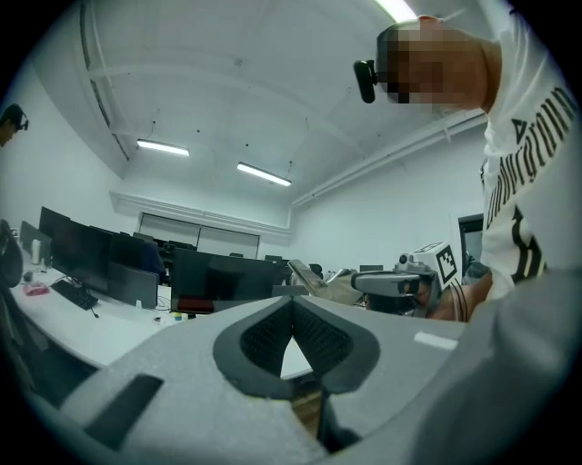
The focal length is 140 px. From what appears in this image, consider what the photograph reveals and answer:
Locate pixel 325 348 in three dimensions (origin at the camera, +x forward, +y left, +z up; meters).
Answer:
(0.070, -0.021, -0.074)

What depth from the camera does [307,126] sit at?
2.101 metres

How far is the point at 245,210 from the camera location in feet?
13.139

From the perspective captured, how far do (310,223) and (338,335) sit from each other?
3.813 m

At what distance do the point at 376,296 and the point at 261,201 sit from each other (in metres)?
4.375

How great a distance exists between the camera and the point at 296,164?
124.41 inches

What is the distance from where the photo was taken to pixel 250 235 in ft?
13.943

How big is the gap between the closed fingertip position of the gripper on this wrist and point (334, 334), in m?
0.046

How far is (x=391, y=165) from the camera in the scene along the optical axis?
6.787ft

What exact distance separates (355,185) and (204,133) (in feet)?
11.251

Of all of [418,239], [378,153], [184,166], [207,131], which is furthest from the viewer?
[184,166]

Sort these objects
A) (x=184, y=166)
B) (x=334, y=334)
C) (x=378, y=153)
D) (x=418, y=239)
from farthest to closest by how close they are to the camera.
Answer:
(x=184, y=166) > (x=378, y=153) > (x=418, y=239) > (x=334, y=334)

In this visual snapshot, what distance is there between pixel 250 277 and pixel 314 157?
2.911 metres

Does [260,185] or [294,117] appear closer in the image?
[294,117]

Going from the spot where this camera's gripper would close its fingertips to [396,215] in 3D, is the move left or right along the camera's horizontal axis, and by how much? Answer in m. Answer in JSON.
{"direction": "right", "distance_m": 1.721}

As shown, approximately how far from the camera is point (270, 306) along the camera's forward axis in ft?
0.300

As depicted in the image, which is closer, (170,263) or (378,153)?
(378,153)

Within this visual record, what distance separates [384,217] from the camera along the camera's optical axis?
2130 millimetres

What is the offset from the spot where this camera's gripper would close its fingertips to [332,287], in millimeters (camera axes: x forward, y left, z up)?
(87, -54, -34)

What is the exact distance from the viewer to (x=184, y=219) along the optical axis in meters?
3.203

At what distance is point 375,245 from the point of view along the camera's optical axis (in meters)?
2.196

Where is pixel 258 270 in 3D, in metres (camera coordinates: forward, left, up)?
(0.863, 0.216, -0.258)

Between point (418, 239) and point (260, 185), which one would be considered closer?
point (418, 239)

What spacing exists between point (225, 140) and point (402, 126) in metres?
3.437

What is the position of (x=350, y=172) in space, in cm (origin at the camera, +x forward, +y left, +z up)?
(240.0, -112.6, 112.9)

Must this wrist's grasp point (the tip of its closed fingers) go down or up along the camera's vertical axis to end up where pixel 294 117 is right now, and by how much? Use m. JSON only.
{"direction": "up", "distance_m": 1.982}

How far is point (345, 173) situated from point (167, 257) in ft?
13.267
